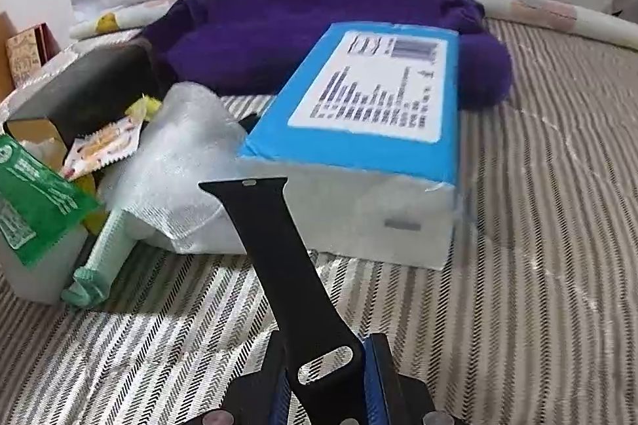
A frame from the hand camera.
1. How far should the jaws open to grab the blue tissue pack in inches?
3.4 inches
2. Distance of the blue tissue pack from the lens in inches?
6.3 inches
